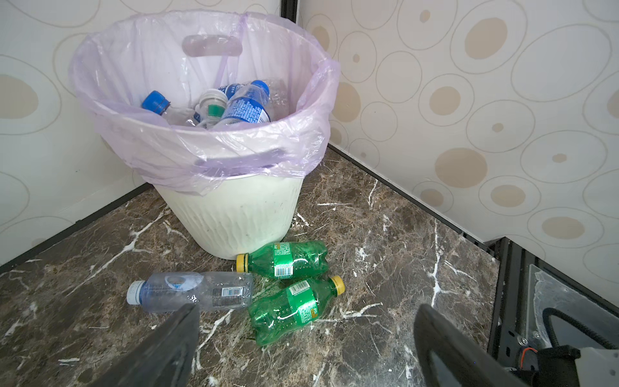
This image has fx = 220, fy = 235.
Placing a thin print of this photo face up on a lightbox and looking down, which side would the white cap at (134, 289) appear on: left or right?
Left.
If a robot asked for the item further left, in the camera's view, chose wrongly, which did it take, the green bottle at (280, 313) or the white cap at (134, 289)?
The green bottle.
